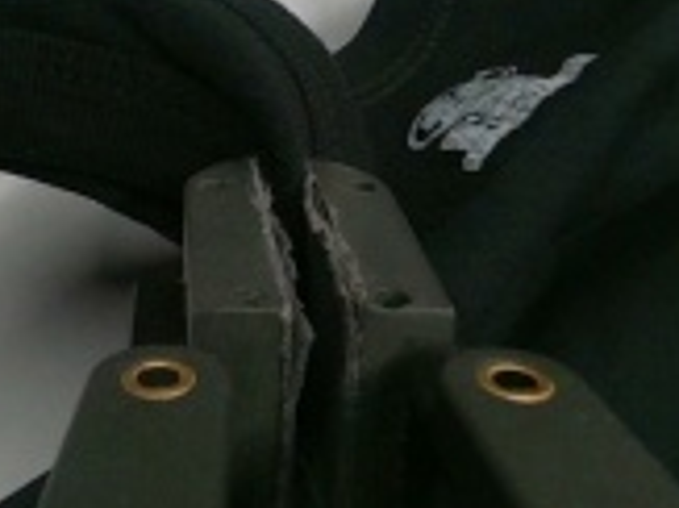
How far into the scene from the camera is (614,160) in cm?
16.5

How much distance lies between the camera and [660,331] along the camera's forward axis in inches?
8.46

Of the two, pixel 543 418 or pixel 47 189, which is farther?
pixel 47 189

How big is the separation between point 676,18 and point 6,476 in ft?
0.47

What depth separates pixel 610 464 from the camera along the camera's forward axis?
0.219 ft

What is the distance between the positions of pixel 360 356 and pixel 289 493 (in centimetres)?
1.7

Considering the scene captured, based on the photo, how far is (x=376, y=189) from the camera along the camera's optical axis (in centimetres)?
10.1

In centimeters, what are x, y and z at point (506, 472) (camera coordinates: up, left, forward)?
(-1.5, -1.1, 6.5)

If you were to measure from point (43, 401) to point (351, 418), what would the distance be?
3.74 inches

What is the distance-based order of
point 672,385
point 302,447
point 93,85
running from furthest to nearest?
point 672,385 > point 93,85 > point 302,447

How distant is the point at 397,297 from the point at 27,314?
0.10 meters

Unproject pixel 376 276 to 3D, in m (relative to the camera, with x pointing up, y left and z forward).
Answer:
(-0.002, -0.003, 0.084)

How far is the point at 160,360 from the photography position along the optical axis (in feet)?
0.24

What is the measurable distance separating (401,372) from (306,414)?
0.044ft

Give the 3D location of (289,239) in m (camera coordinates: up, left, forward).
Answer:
(0.002, 0.006, 0.099)

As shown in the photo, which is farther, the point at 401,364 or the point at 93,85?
the point at 93,85

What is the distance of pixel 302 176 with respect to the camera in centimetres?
10.6

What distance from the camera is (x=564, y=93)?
15.9 cm

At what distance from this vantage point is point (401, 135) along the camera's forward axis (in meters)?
0.17

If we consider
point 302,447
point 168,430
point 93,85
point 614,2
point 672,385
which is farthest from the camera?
point 672,385

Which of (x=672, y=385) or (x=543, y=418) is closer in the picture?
(x=543, y=418)

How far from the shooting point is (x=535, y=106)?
16.1 centimetres
